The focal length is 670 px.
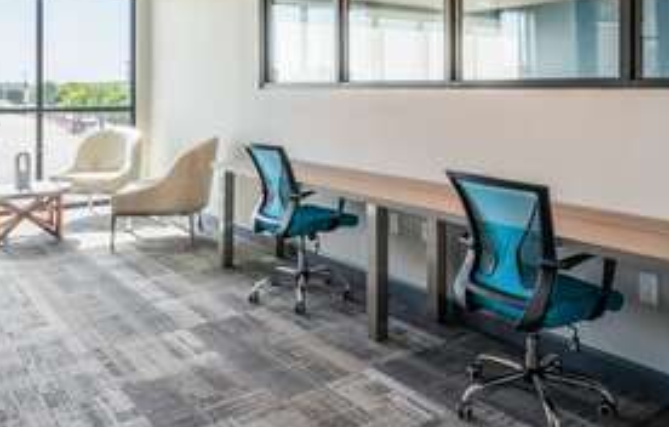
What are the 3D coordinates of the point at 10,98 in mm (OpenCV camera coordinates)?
(-3539, -1290, 7236)

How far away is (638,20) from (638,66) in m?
0.21

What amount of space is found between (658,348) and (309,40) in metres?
3.35

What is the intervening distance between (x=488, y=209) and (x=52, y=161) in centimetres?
611

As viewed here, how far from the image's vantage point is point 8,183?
6820 mm

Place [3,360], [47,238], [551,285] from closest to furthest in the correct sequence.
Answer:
[551,285]
[3,360]
[47,238]

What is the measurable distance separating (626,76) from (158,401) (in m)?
2.62

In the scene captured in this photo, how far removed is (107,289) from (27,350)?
1051 mm

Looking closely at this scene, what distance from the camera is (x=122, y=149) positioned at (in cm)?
736

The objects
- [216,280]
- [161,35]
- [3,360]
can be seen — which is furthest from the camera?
[161,35]

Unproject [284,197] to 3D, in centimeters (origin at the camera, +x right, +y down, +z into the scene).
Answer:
(-32, -13, 438)

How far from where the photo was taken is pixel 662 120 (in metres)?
2.93

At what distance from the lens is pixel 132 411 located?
3.16 m

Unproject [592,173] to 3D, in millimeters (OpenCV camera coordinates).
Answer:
(1263, -211, 3252)

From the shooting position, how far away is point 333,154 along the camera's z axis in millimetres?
5050

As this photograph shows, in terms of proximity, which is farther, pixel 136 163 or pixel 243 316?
pixel 136 163

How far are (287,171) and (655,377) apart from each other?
2.29m

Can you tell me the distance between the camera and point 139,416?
10.2ft

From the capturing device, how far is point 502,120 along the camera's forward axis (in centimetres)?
365

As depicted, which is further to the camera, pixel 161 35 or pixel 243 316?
pixel 161 35

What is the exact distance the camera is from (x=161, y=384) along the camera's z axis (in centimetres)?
341

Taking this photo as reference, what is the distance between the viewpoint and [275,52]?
18.5 feet

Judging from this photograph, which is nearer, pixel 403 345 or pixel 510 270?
pixel 510 270
